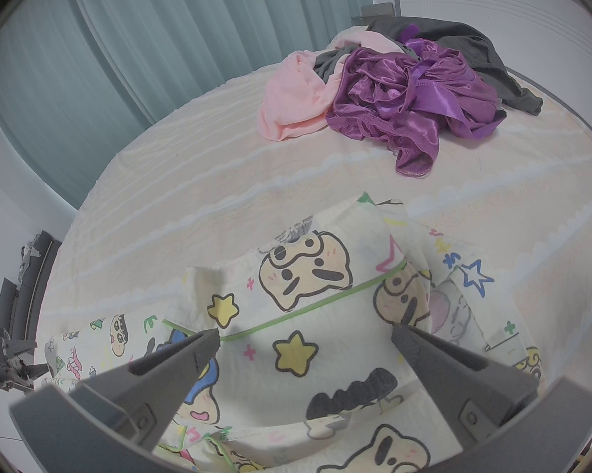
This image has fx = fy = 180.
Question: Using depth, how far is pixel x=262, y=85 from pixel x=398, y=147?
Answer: 51.7 centimeters

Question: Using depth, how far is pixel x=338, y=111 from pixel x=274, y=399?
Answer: 26.6 centimeters

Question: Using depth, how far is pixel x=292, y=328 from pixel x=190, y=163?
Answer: 31.1 centimeters

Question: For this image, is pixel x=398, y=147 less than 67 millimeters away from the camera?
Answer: No

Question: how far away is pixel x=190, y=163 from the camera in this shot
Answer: 27.8 centimeters

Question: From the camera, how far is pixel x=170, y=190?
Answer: 24.9 centimeters

